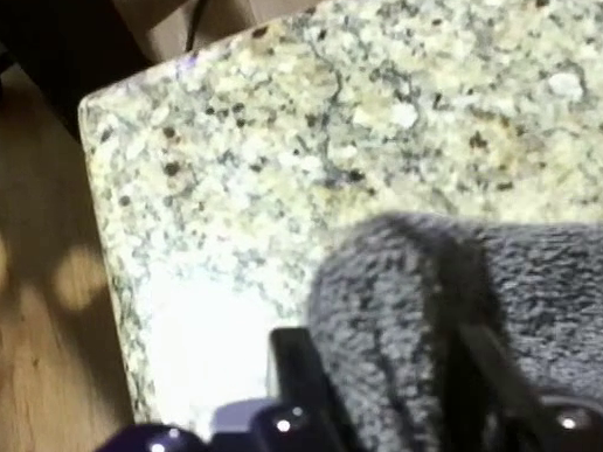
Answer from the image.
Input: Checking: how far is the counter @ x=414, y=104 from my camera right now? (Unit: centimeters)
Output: Around 31.9 centimeters.
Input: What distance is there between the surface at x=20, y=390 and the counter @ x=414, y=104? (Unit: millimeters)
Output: roughly 1069 millimeters
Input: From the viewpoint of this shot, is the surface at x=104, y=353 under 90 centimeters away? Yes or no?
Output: no
